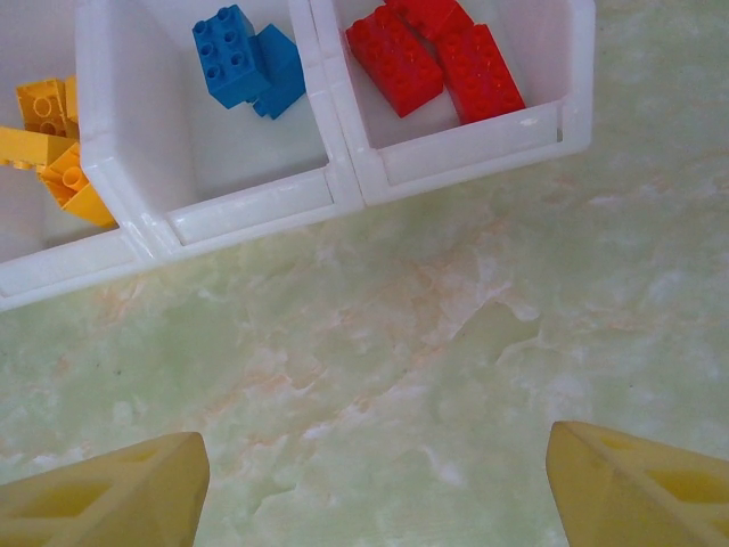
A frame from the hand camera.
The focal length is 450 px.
Q1. how far is the red lego at column 401, row 67 off the gripper centerline, left or right?
A1. 18 mm to the right

Q2. Estimate how much forward motion is left before the fingertips draw level with the red lego at column 401, row 67.
A: 222 mm B: 485 mm
A2. A

Q3. Using the camera on my hand, how far up or down is the red lego at column 401, row 67 from where I point?
A: 73 mm up B: 73 mm down
A3. A

